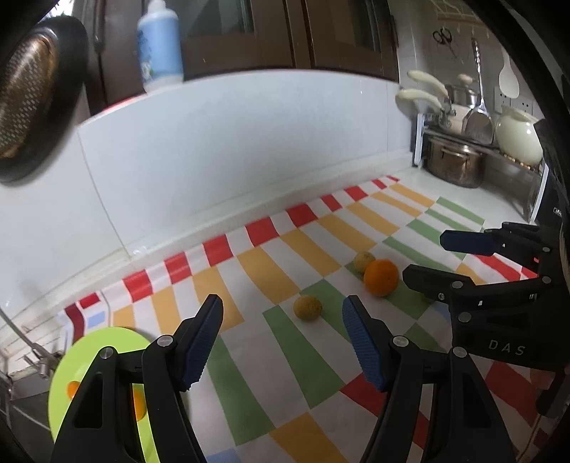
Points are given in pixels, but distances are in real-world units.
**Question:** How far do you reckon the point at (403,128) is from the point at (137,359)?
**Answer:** Roughly 66.4 cm in a straight line.

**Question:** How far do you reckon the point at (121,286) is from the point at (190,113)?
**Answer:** Roughly 25.8 cm in a straight line.

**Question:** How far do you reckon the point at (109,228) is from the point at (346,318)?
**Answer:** Roughly 30.5 cm in a straight line.

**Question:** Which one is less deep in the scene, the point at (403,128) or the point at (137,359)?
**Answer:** the point at (137,359)

